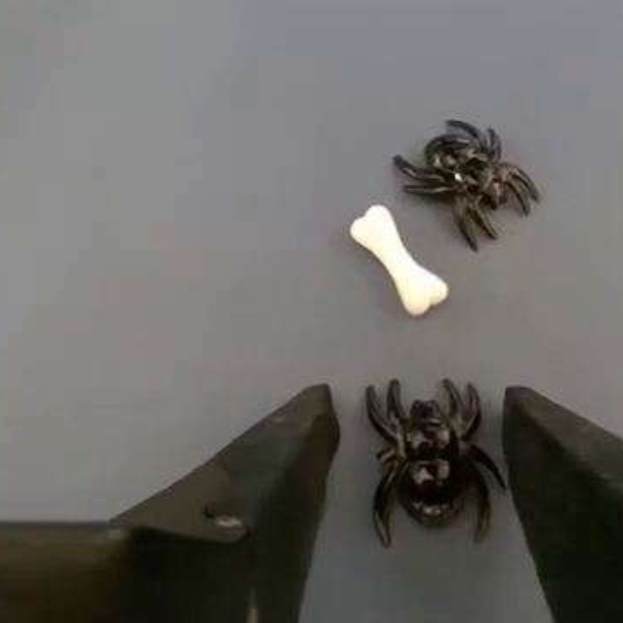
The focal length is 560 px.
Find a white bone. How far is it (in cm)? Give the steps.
Pixel: (402, 279)
Opposite edges: (362, 215), (433, 307)
Span in the image = sqrt((433 - 362)^2 + (307 - 215)^2) = 116 px
Real span: about 2.4 cm
Distance from the camera = focal length * real span / span in the image = 560 * 2.4 / 116 = 11.6 cm
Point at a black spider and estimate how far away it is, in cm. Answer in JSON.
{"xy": [428, 476], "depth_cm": 10.2}
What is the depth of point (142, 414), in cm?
10.6
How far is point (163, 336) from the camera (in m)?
0.111
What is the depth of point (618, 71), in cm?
13.7
